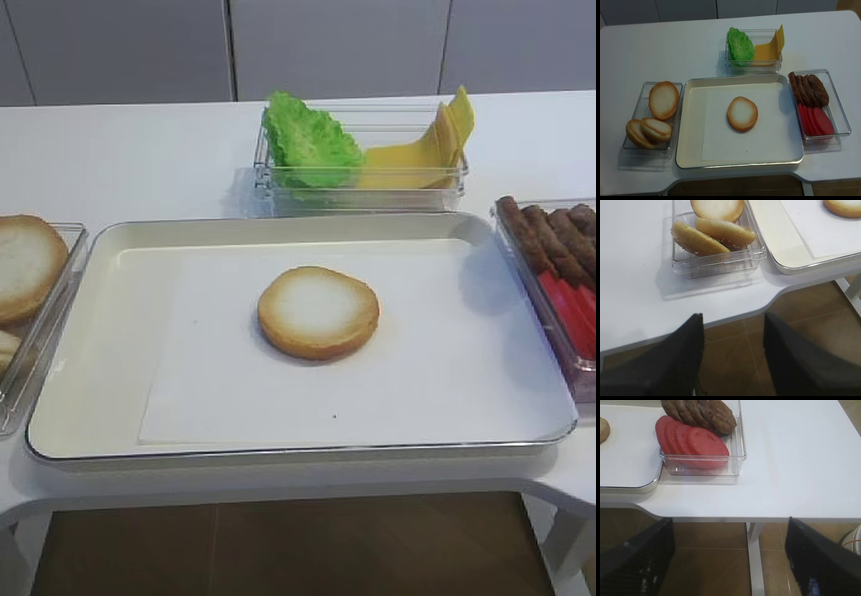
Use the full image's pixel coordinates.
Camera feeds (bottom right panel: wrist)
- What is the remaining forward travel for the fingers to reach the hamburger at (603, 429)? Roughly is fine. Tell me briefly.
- Something like 27 cm.
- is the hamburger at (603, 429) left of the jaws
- yes
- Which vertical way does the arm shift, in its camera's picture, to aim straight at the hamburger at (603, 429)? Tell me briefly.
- Up from the camera's view.
